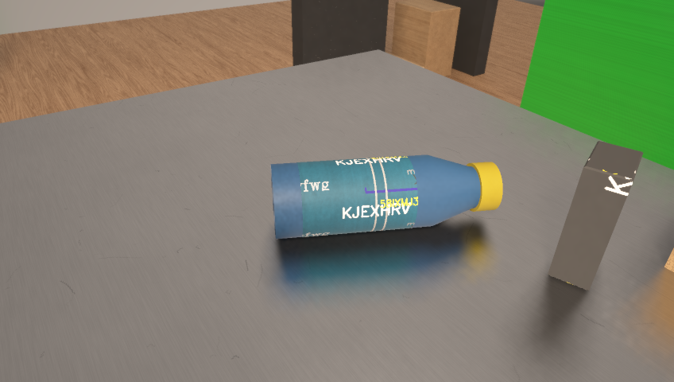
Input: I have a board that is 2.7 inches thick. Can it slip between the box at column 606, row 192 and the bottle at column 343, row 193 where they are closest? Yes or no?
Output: No
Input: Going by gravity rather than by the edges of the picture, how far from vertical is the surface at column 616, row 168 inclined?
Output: ~90°
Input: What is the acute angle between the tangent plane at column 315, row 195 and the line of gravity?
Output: ~38°
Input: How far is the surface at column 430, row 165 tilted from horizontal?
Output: ~16°
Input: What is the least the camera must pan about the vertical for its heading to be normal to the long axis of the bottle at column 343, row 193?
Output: ~9°
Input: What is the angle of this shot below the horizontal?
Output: ~33°
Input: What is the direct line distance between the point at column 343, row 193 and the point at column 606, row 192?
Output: ~5.1 inches
